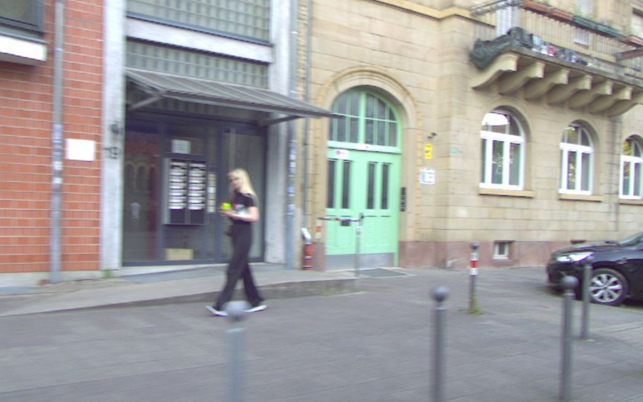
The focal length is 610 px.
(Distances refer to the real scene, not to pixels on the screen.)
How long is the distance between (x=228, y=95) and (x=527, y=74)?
834 centimetres

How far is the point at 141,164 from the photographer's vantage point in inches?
461

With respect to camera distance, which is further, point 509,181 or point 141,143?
point 509,181

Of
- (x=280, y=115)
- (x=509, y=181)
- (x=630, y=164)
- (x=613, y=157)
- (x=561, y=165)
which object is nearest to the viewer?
(x=280, y=115)

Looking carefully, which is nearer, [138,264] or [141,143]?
[138,264]

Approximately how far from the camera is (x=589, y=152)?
18537 mm

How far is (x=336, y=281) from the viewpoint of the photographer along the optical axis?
9503 millimetres

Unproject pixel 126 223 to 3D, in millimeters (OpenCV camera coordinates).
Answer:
(-3775, 414, 11450)

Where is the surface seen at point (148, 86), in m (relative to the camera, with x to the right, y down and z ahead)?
(-2.46, -1.58, 8.54)

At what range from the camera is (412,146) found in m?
13.7

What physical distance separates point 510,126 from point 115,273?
34.3ft

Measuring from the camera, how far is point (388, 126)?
14119 millimetres

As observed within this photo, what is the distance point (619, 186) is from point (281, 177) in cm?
1148

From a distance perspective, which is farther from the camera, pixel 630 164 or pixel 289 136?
pixel 630 164

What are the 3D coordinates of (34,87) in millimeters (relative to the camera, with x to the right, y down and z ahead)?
(-4105, -1574, 8350)

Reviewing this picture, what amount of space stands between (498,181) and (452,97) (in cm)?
258

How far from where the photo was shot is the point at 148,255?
11.5 meters

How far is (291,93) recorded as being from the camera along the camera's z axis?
1096cm

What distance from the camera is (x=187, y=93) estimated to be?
27.4ft

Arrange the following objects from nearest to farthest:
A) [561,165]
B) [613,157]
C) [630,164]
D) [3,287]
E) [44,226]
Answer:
[3,287]
[44,226]
[561,165]
[613,157]
[630,164]

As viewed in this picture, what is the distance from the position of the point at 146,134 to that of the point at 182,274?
3614 millimetres

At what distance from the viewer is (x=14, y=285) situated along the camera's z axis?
7.88m

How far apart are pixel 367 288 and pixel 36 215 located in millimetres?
5150
